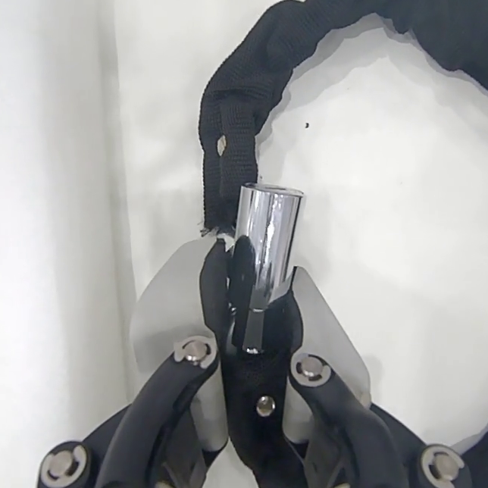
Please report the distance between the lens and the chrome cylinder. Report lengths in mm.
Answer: 105
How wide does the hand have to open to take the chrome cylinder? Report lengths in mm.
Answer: 17
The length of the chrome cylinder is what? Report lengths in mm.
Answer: 49
